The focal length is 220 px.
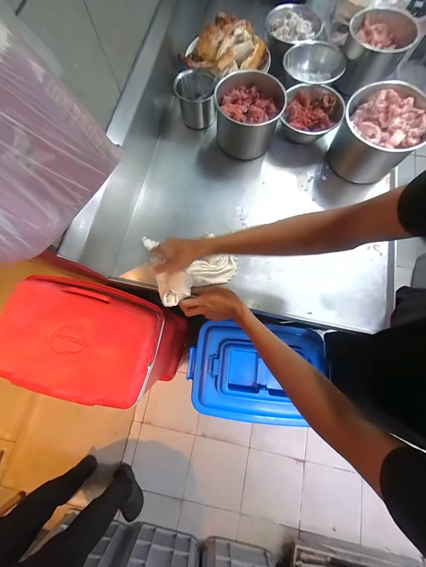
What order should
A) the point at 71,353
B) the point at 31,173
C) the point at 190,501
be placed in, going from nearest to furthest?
1. the point at 31,173
2. the point at 71,353
3. the point at 190,501

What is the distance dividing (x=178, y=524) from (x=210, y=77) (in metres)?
1.799

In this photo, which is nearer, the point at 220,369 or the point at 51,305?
the point at 51,305

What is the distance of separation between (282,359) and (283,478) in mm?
1170

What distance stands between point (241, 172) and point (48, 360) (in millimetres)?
727

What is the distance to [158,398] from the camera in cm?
119.6

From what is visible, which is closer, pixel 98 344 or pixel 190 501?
pixel 98 344

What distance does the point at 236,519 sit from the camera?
1.080 m

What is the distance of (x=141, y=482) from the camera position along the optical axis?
1082 millimetres

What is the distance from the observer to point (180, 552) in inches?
37.92

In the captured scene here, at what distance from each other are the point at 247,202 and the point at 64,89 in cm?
44.0

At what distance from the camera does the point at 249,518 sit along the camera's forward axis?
1.089m

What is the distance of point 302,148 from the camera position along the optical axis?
1.975ft

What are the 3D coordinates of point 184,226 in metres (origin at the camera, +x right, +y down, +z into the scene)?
(-0.080, -0.159, 0.601)

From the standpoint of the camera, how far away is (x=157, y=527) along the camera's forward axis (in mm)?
1040

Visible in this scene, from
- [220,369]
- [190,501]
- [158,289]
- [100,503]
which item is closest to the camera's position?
[158,289]

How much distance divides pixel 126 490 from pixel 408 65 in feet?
10.966

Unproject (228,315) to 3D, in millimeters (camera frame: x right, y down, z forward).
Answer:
(35, 71, 481)

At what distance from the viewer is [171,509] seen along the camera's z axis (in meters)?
1.066

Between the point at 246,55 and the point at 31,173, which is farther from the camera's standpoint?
the point at 246,55

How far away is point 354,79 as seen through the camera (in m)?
0.595

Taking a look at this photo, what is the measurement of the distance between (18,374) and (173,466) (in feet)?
3.207

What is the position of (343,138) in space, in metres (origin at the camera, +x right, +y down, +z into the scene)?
(0.353, -0.391, 0.583)
